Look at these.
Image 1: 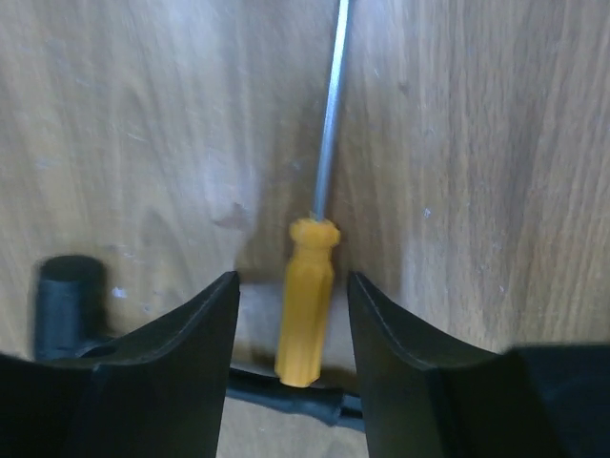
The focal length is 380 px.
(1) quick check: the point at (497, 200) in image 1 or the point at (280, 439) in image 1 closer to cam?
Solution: the point at (497, 200) in image 1
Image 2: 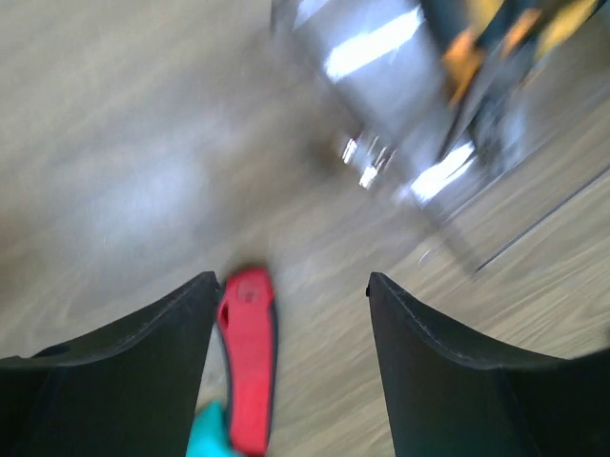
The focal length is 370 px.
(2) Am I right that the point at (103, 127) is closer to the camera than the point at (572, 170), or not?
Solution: yes
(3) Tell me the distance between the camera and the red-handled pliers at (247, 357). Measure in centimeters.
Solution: 23 centimeters
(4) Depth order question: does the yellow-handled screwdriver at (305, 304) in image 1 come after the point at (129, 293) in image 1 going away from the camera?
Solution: no
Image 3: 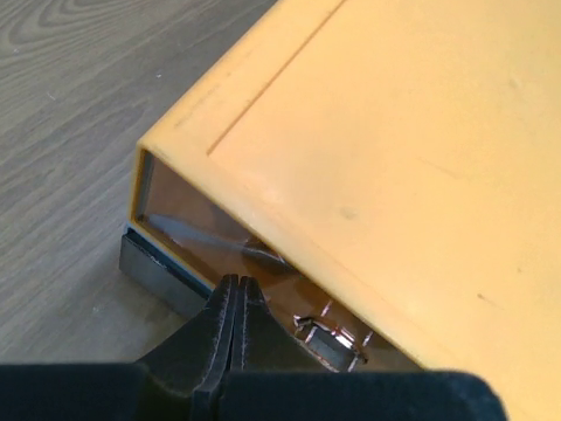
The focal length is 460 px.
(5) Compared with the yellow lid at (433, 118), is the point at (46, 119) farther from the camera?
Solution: yes
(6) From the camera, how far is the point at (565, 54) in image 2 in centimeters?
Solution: 23 centimeters
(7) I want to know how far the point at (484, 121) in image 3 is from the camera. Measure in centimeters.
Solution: 16 centimeters
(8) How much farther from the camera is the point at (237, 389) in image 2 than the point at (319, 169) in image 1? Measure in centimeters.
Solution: 10 centimeters
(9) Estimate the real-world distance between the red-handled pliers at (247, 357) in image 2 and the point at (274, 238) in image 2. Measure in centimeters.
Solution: 8 centimeters
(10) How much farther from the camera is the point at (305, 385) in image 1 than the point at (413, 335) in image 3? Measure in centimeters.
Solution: 3 centimeters
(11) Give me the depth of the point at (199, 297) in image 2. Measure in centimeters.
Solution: 12 centimeters
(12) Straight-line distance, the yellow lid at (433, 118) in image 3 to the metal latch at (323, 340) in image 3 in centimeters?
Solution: 8 centimeters
